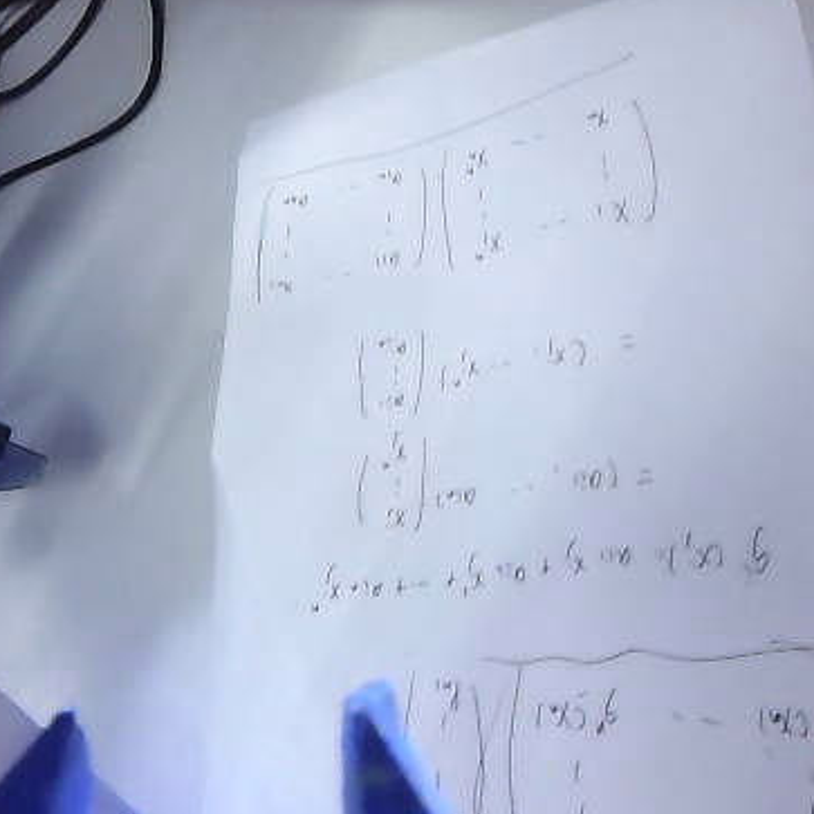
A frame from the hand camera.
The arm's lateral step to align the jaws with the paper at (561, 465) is 8.1 centimetres to the right.
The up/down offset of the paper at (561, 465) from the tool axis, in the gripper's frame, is 11.3 centimetres down.
